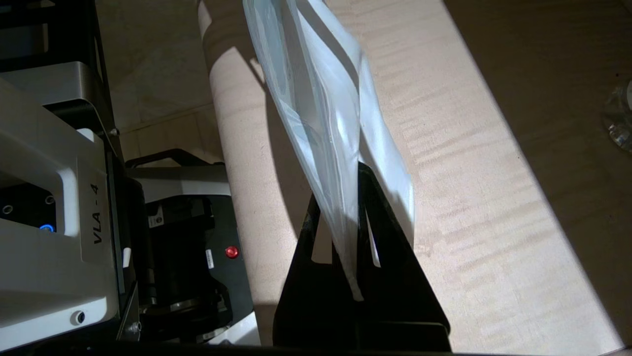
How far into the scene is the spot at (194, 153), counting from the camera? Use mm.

approximately 1037 mm

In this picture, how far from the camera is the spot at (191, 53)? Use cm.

approximately 116.2 cm

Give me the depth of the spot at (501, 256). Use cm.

approximately 20.4 cm

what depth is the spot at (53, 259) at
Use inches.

approximately 9.1 in

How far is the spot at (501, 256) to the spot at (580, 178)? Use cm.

approximately 8.6 cm

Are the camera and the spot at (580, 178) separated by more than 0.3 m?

no

